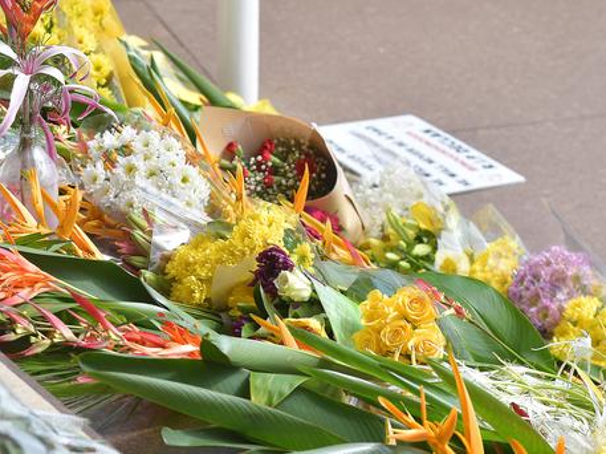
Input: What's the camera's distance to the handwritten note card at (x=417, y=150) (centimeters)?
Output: 381.1cm.
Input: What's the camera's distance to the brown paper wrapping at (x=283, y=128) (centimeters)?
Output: 274.0cm.
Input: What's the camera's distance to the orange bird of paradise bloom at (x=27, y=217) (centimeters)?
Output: 229.3cm.
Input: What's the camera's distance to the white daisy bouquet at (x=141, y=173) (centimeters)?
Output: 239.3cm.
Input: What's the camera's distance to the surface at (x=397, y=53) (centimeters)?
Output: 461.5cm.
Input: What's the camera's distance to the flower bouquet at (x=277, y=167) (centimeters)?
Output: 271.0cm.
